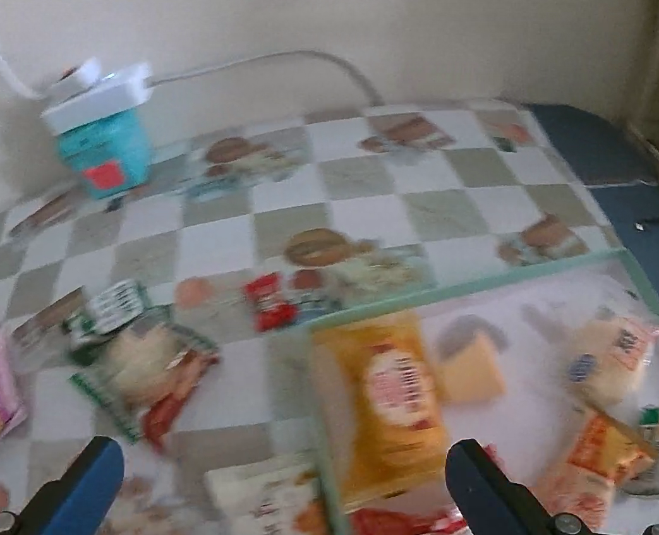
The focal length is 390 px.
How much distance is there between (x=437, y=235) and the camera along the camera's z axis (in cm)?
31.0

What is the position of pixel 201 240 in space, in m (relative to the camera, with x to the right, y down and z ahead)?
(-0.108, -0.024, 0.317)

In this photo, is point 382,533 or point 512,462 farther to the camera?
point 512,462

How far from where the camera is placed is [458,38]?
384 mm

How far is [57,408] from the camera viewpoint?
0.226m

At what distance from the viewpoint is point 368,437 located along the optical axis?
0.185 meters

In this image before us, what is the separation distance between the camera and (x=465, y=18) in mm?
362

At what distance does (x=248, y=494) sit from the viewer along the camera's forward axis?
183mm

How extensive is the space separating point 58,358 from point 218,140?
0.925 ft

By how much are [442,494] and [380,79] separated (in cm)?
41.5

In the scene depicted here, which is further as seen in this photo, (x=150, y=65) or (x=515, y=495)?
(x=150, y=65)

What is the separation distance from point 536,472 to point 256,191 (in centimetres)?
31.9

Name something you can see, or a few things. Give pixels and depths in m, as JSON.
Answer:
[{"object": "small red candy", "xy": [268, 300], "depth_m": 0.259}, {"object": "white packet", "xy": [275, 512], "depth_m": 0.174}]

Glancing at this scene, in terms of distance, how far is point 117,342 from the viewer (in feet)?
0.693

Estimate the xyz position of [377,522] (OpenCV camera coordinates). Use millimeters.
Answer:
(28, 128, 167)

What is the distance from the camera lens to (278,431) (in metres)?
0.220

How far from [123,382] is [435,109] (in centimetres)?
41.4
